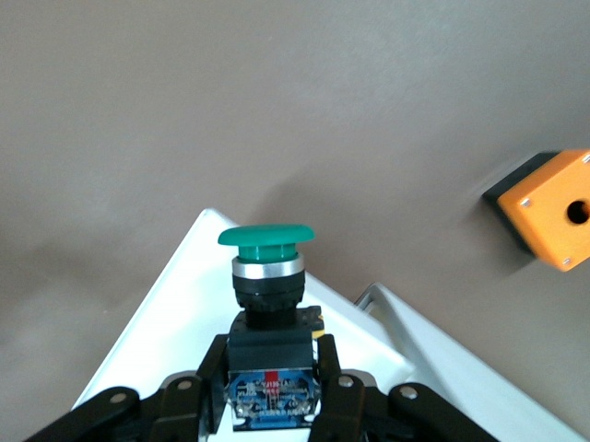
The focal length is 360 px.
1. Is the separation between the point at (383, 215) and the camera under 0.1 meters?
A. Yes
B. No
B.
2. Say the depth of the green push button at pixel (267, 304).
A. 0.075 meters
B. 0.239 meters
C. 0.426 meters
D. 0.134 meters
D.
3. what is distance of the point at (161, 369) to the camera
A. 0.440 meters
B. 0.646 meters
C. 0.300 meters
C.
4. What is the depth value of the point at (397, 102)?
A. 0.237 meters
B. 0.339 meters
B.
5. camera to the point at (214, 49) distance pls
A. 0.736 meters
B. 0.336 meters
B.
6. dist the point at (434, 125) to the green push button at pixel (267, 304)?
A. 0.281 meters
B. 0.473 meters
A.
7. Can you tell how far the point at (489, 231) is from the camera?
A. 0.203 meters
B. 0.622 meters
C. 0.356 meters
D. 0.116 meters
C.
8. What's the distance from my viewpoint to the point at (64, 79)?
A. 0.346 meters
B. 0.630 meters
A.
